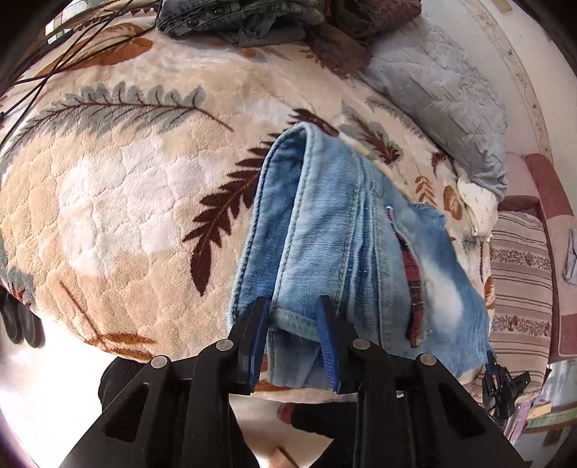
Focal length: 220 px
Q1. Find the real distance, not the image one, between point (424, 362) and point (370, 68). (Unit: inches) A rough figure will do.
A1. Approx. 20 inches.

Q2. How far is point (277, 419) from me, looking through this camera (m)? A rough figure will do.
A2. Approx. 0.50 metres.

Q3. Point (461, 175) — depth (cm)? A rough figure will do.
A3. Approx. 52 centimetres.

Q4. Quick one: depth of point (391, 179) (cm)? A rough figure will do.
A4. Approx. 27 centimetres.

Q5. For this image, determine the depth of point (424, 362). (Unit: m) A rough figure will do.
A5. Approx. 0.06 metres.

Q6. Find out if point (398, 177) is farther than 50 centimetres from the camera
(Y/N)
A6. N.

